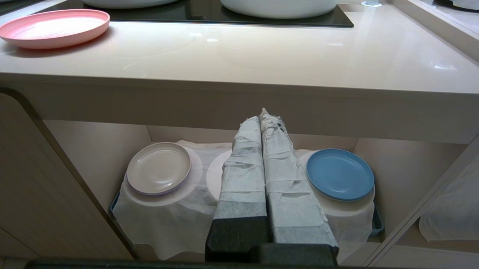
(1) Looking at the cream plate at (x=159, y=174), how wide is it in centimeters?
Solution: 19.1
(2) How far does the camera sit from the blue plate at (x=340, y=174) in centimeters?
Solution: 73.8
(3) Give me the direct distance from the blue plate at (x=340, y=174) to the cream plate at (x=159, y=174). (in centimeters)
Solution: 55.3
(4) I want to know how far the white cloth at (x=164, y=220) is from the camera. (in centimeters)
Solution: 67.5
